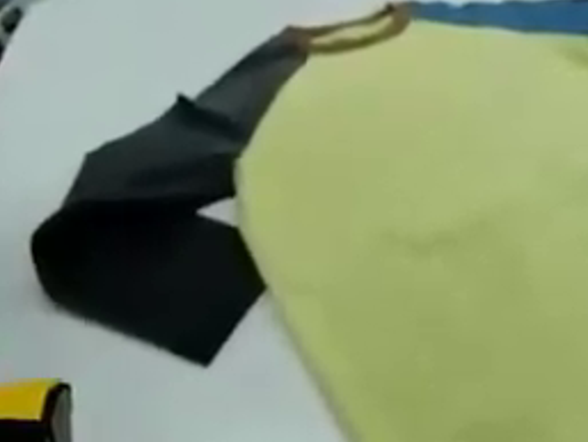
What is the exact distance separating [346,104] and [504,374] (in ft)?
0.797

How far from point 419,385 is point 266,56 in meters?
0.340

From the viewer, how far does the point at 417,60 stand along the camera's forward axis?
397 mm

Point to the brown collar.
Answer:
(348, 33)

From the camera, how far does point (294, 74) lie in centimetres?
41.5

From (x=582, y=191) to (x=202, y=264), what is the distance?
9.11 inches

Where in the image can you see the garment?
(504, 216)

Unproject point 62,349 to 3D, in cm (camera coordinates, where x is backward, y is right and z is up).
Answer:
(-25.5, -13.5, -7.7)

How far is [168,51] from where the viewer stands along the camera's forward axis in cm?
52.2

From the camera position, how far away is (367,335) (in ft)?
0.747

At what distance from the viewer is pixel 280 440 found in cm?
20.1

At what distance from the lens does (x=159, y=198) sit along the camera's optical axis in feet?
1.009

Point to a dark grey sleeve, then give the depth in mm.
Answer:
(149, 227), 301 mm

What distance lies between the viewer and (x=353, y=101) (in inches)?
14.57

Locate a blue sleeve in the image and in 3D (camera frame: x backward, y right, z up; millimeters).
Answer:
[573,19], at (-409, 285, 203)

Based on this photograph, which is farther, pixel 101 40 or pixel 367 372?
pixel 101 40

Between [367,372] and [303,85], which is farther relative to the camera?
[303,85]

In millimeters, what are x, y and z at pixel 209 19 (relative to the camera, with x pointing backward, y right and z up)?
(-568, -112, 248)

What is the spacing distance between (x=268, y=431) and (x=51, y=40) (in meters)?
0.697

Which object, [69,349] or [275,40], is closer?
[69,349]

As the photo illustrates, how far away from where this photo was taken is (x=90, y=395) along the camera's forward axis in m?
0.232
